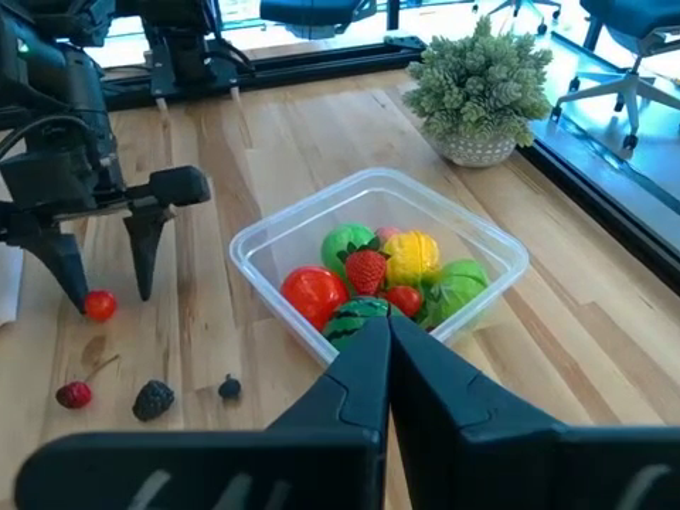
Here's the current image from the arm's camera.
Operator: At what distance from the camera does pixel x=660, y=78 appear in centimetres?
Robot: 297.9 cm.
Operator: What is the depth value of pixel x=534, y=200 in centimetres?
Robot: 48.7 cm.
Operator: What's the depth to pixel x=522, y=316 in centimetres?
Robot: 37.5 cm.
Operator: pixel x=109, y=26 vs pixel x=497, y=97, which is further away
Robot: Pixel x=497, y=97.
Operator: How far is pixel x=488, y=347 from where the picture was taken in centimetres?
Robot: 35.4 cm.
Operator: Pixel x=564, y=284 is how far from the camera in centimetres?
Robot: 39.8 cm.
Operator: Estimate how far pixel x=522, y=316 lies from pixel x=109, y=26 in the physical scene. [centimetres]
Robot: 40.0 cm.
